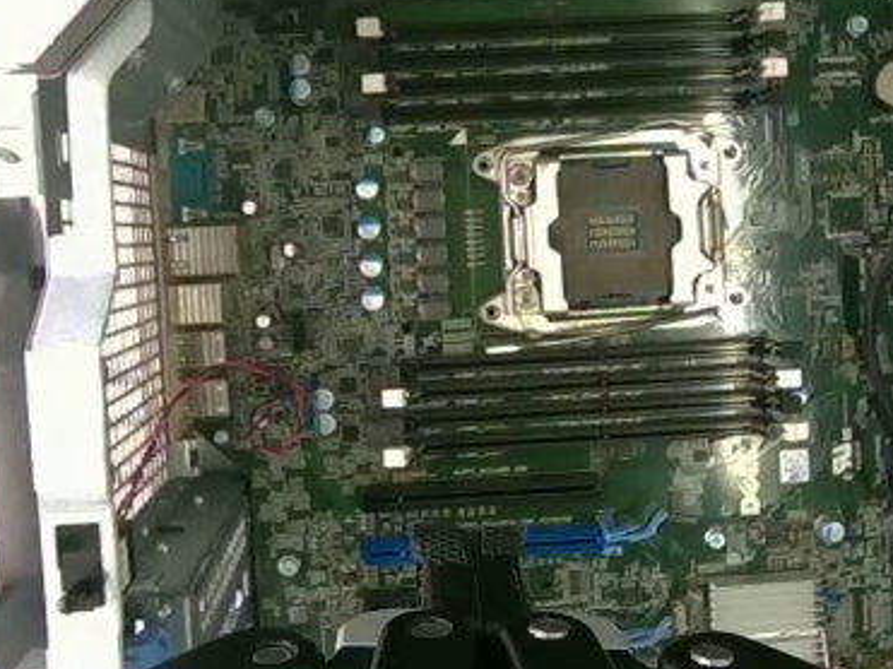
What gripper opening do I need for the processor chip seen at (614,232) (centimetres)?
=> 5.0
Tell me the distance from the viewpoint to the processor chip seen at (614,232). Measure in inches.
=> 14.1
